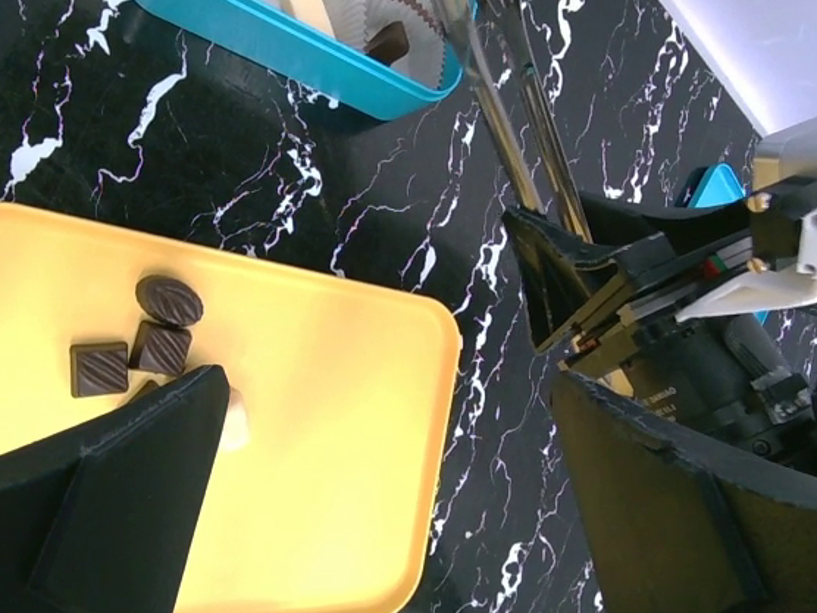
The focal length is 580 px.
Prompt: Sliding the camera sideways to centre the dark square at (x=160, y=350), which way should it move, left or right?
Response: left

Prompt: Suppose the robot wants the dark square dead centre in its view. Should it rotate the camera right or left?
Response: left

